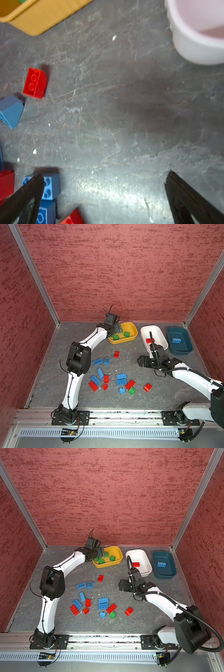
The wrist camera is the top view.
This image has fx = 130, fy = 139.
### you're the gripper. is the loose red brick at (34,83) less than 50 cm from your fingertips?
yep

